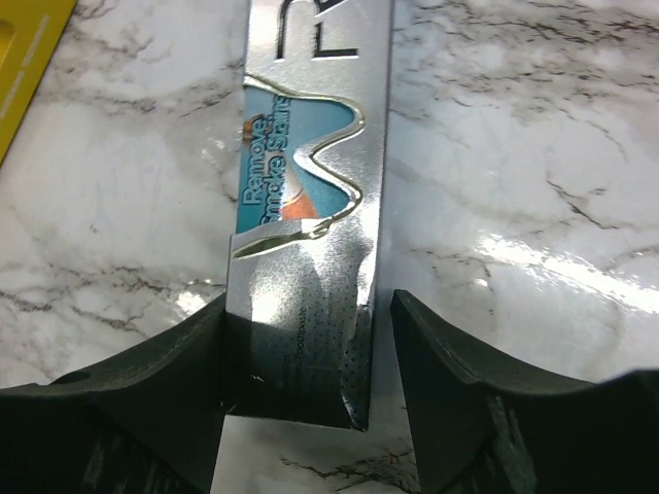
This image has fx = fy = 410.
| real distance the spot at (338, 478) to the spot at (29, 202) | 18 centimetres. |
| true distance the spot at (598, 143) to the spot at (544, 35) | 5 centimetres. |
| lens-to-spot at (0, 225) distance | 19 centimetres. |
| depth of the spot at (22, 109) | 18 centimetres. |
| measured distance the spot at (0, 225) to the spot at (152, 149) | 8 centimetres. |
